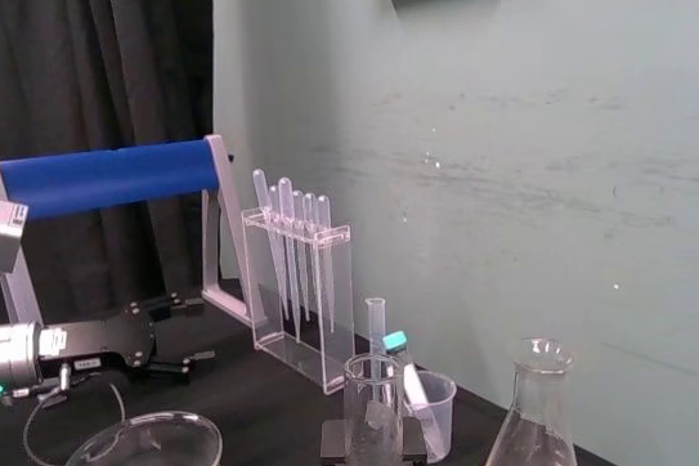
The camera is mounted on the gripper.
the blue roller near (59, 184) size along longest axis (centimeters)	25.3
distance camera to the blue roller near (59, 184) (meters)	0.595
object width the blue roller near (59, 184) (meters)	0.069
